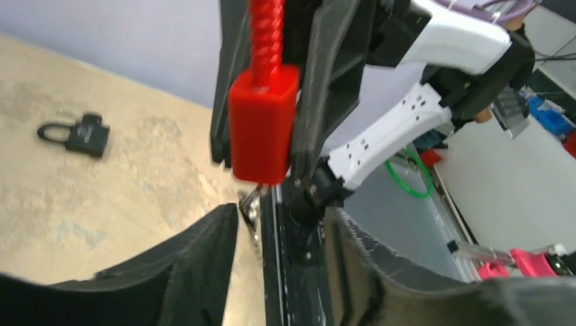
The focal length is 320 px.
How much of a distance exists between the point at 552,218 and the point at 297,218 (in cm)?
228.9

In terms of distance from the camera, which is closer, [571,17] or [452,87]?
[452,87]

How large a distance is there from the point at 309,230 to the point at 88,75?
0.506 m

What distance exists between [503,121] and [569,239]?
1952 mm

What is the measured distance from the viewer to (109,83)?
61.6 cm

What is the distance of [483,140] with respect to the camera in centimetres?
265.2

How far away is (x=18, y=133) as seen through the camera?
1.518ft

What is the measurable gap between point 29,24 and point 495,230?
2792mm

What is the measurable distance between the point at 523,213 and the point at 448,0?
248.2 cm

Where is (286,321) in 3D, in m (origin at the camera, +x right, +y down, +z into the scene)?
(-0.003, 0.238, 0.479)

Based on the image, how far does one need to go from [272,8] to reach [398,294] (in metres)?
0.073

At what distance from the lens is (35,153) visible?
0.457 m

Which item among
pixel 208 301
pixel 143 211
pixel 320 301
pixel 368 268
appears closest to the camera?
pixel 368 268

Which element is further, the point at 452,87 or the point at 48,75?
the point at 48,75

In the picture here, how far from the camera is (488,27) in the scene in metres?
0.351

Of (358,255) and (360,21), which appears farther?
(360,21)

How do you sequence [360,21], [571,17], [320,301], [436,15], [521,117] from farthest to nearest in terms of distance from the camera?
[521,117], [571,17], [320,301], [436,15], [360,21]

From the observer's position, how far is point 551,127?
2272 mm

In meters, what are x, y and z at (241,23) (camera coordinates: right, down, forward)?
(-0.017, -0.050, 0.114)

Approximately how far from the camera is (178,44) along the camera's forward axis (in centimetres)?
65.3

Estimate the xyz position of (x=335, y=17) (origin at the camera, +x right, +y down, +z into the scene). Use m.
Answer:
(0.017, -0.052, 0.114)

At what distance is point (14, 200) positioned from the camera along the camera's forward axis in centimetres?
40.5

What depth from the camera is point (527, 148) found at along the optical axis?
2.339 meters
